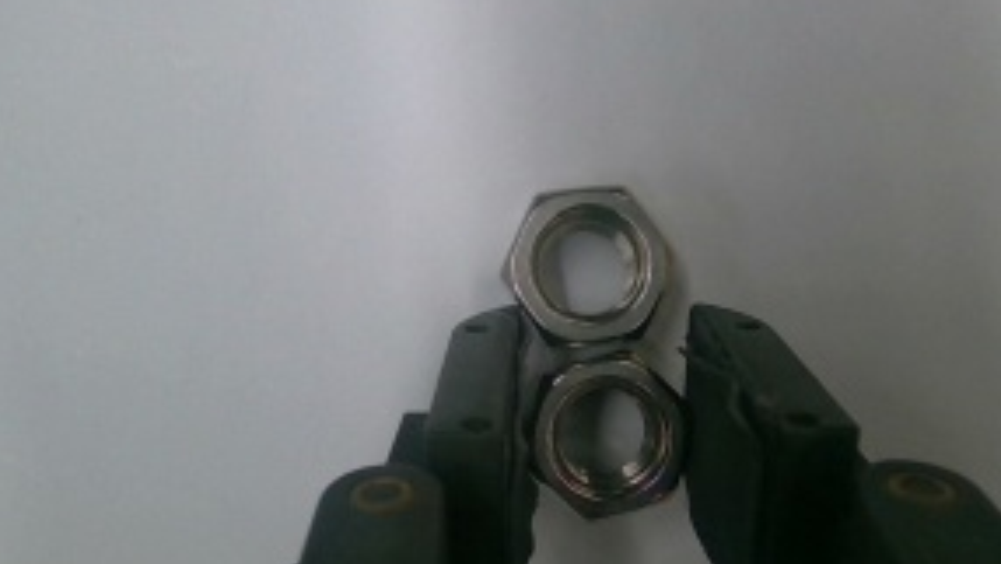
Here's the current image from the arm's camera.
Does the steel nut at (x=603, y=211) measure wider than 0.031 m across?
No.

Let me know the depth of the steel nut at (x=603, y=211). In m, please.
0.088

